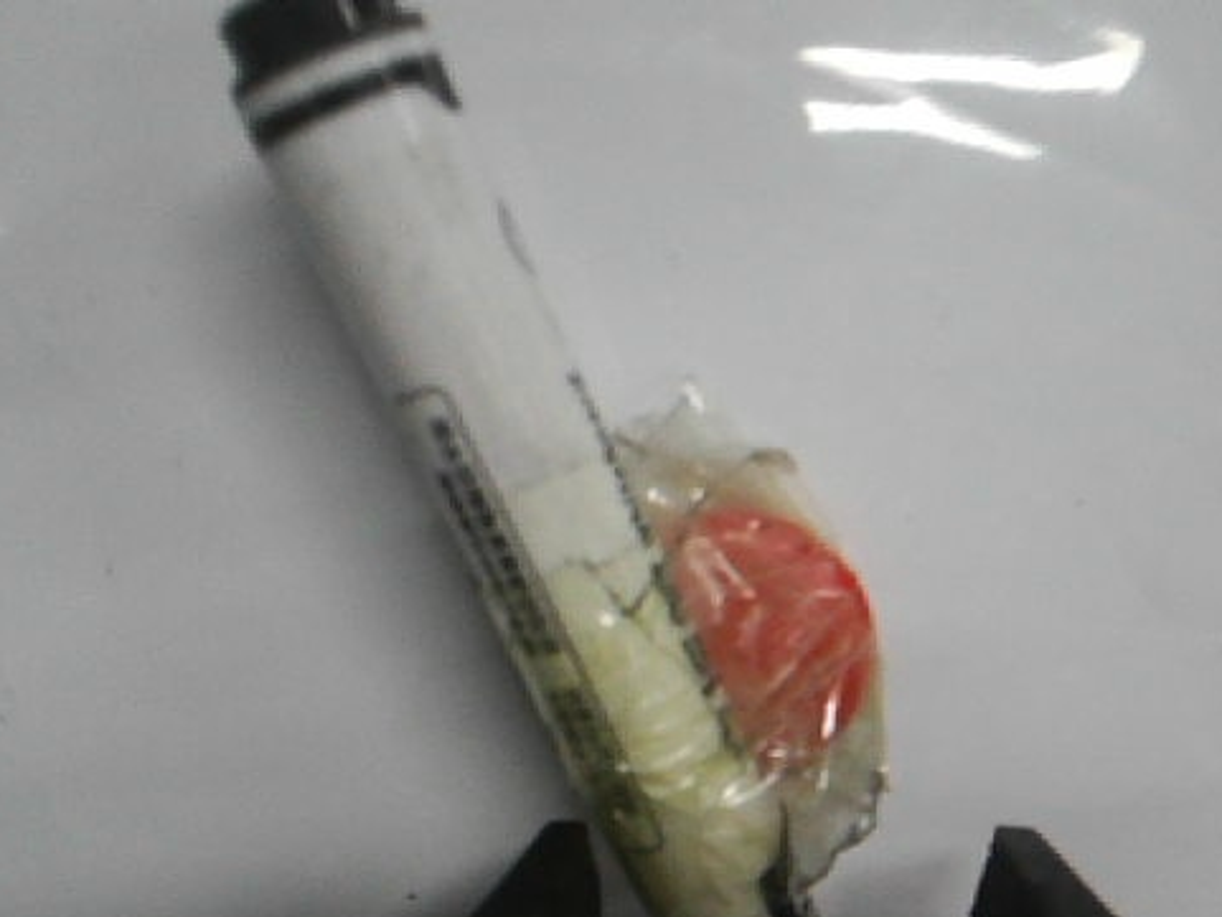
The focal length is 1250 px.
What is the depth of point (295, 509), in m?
0.12
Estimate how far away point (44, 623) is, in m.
0.12
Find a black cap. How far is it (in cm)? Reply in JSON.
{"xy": [260, 39], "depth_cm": 8.9}
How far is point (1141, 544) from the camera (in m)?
0.14
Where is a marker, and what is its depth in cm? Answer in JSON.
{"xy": [344, 95], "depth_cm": 8.9}
